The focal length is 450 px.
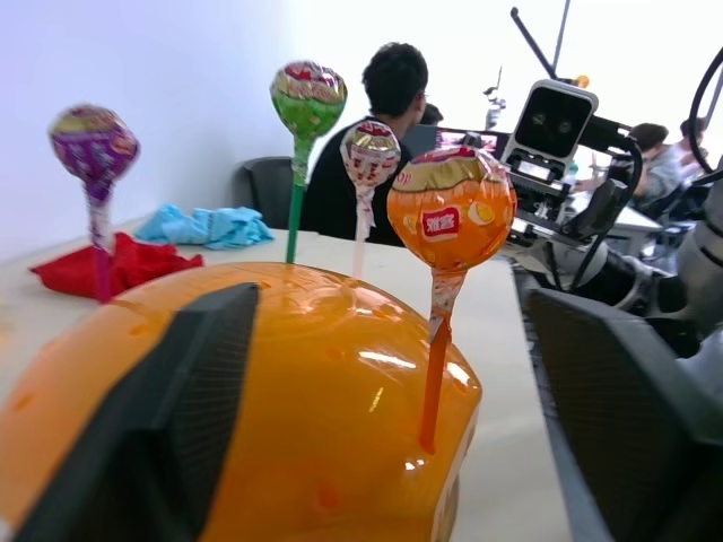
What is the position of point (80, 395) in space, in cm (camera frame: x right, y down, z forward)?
(-7.9, 3.5, 12.5)

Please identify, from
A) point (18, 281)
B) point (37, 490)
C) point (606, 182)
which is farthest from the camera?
point (18, 281)

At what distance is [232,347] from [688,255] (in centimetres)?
41.0

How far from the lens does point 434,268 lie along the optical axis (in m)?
0.129

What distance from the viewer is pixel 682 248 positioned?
379 mm

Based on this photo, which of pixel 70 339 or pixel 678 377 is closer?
pixel 678 377

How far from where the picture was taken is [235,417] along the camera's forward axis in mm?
86

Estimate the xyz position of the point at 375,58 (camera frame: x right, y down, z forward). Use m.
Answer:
(0.038, -0.540, 1.115)

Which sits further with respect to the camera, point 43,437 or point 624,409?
point 43,437

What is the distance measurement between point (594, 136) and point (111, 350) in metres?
0.325

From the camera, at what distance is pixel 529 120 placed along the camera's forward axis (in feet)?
1.073

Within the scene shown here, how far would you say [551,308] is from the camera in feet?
0.312

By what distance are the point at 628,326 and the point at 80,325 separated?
0.167 metres

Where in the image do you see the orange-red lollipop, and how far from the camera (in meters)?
(451, 209), 0.119 meters

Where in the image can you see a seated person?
(328, 190)

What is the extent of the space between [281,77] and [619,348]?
16.5 cm

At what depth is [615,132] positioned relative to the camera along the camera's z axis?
0.307 m

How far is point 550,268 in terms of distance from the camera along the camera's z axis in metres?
0.326

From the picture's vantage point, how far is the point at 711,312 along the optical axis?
1.193 feet
